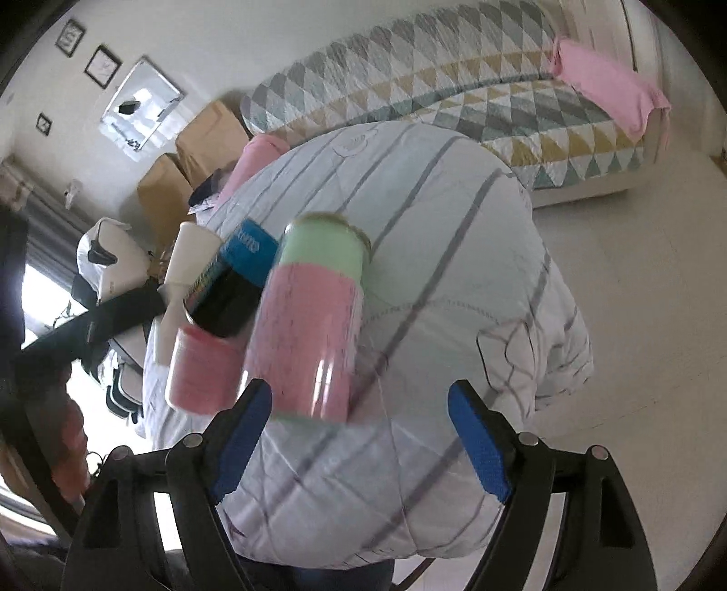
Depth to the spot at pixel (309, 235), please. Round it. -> About 17 cm.
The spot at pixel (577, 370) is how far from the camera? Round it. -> Looks like 25 cm.
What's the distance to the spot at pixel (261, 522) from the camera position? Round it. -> Somewhere near 16 cm.
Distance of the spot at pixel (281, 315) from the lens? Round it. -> It's about 15 cm away.
